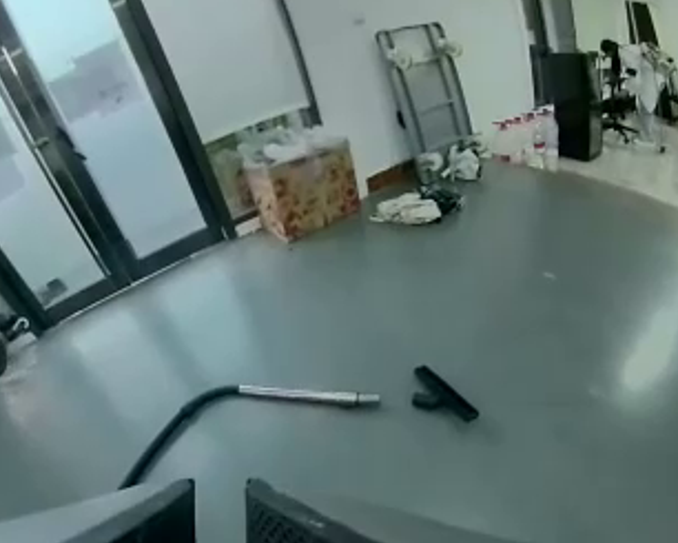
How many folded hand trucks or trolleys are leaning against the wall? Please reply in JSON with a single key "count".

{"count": 1}

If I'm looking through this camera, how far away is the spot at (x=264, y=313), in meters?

1.55

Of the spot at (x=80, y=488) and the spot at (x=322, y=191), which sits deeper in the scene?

spot at (x=322, y=191)

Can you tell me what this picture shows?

A vacuum hose with a metal tube and a separate black floor nozzle lie on a shiny grey floor, with glass doors, a patterned box, a leaning trolley and some bottles in the background.

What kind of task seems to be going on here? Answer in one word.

Vacuuming

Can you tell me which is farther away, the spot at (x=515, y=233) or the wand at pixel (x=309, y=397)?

spot at (x=515, y=233)

